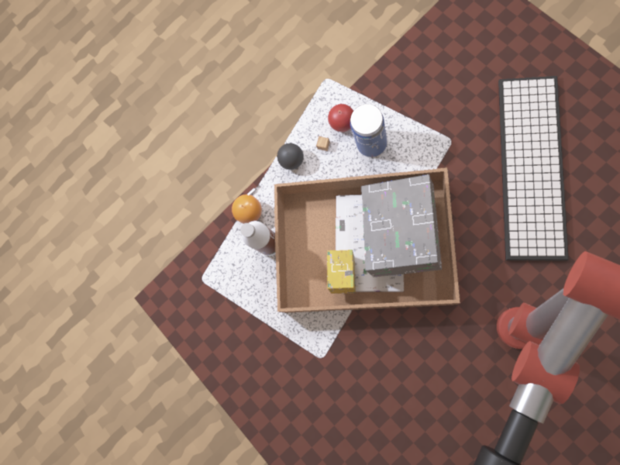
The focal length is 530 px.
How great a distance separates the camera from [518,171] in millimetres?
1208

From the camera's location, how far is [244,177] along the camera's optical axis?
7.332 feet

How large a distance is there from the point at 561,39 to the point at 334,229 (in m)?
0.71

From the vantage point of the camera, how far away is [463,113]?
127.5 centimetres

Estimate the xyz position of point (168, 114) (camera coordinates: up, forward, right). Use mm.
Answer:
(527, 2360, -631)

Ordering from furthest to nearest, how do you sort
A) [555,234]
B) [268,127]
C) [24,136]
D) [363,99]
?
[24,136] → [268,127] → [363,99] → [555,234]

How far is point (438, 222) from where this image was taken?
4.050 feet

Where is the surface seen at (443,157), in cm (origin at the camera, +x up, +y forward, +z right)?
(17.9, 126.4, 32.0)

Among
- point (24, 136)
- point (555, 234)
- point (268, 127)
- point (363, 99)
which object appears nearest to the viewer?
point (555, 234)

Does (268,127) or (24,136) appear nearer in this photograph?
(268,127)

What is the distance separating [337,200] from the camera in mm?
1268

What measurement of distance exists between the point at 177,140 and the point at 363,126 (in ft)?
4.52

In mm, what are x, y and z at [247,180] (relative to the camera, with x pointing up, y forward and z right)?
(221, 2230, -263)

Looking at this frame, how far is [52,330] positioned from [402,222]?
1789 millimetres

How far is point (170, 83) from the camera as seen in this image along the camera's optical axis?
93.98 inches

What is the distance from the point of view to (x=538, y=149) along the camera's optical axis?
1.21 metres

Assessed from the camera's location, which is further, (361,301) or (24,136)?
(24,136)

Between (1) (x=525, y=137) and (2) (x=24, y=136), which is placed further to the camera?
(2) (x=24, y=136)

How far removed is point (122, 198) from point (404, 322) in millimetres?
1570

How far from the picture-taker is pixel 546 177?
1194 mm

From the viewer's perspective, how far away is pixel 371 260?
113.5 centimetres

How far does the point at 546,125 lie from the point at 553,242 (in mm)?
272

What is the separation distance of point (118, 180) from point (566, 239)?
6.096 feet
